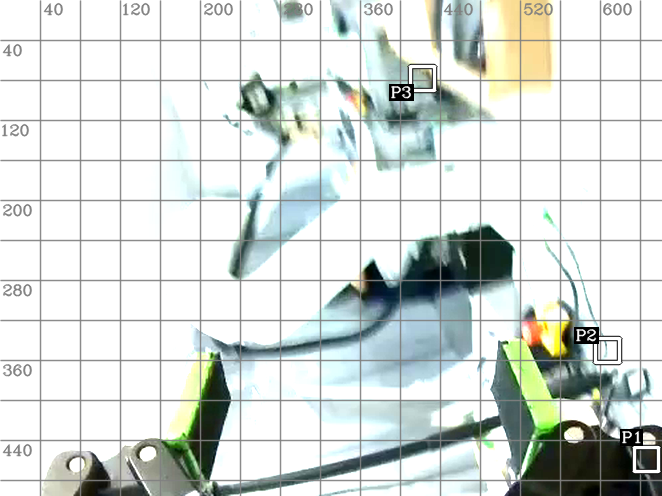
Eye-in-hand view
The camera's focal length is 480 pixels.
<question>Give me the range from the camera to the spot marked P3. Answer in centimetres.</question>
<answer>About 279 centimetres.</answer>
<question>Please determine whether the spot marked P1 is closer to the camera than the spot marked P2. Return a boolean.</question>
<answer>True</answer>
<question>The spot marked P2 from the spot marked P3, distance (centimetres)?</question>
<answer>About 237 centimetres.</answer>
